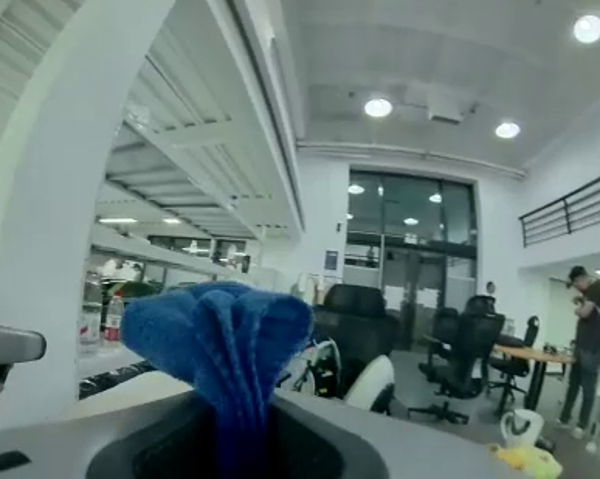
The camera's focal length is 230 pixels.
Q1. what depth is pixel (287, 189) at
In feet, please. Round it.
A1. Looks like 11 feet.

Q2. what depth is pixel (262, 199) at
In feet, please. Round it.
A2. Looks like 13 feet.

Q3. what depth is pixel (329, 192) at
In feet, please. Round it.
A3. Looks like 19 feet.

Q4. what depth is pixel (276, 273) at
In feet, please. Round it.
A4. Looks like 18 feet.

